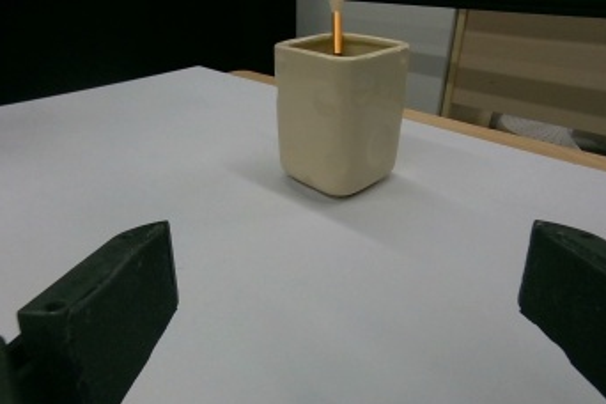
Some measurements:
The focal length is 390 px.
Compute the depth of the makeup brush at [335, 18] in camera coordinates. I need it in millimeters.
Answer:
Estimated at 296 mm.
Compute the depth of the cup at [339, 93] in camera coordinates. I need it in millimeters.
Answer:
Estimated at 250 mm.
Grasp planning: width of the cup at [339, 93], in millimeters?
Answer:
Best guess: 95 mm.
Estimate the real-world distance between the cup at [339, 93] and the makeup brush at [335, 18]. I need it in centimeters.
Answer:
About 8.5 cm apart.
